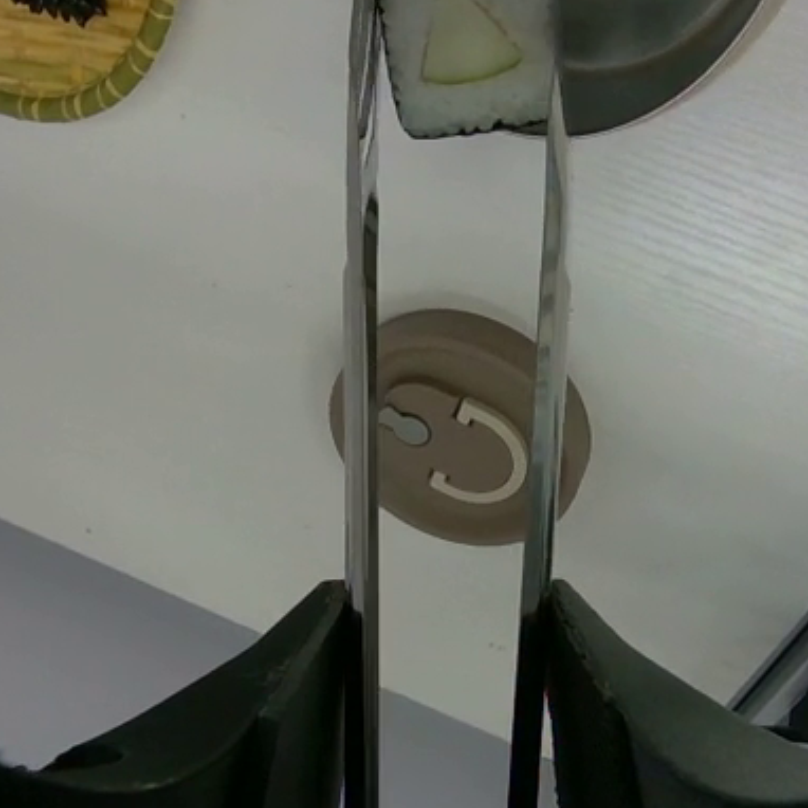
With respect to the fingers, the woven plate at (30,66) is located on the left.
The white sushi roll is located 100 mm from the end effector's fingertips.
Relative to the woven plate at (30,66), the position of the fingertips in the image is lower.
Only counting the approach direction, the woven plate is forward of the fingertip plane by 240 mm.
